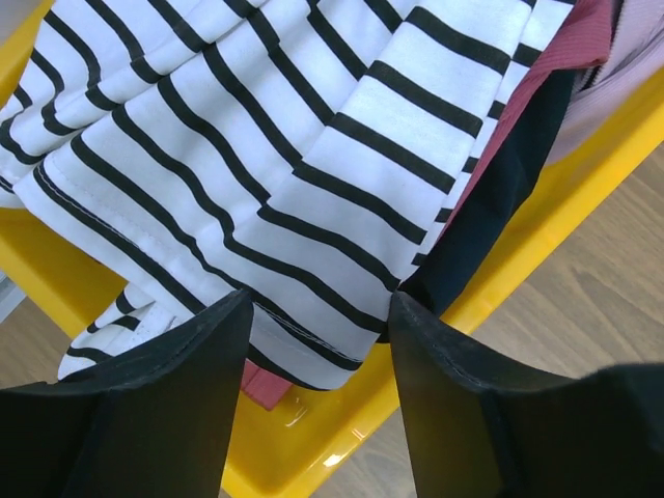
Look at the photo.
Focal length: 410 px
- distance from camera to pixel (234, 185): 155 mm
- distance from camera to pixel (346, 181): 141 mm
- distance from camera to pixel (320, 176): 143 mm
- distance from camera to pixel (330, 452): 185 mm
- distance from camera to pixel (471, 379): 68 mm
- distance from camera to pixel (396, 285): 148 mm
